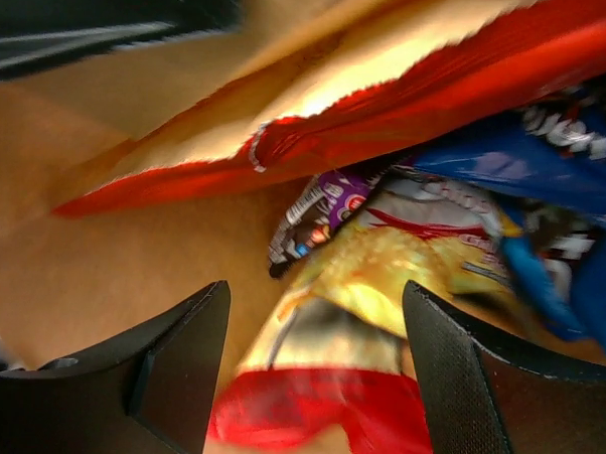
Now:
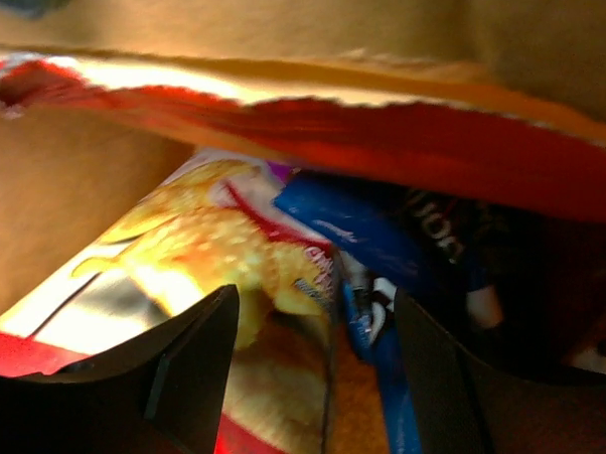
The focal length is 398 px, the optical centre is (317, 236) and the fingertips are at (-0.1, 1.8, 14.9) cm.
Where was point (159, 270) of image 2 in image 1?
[344, 288]
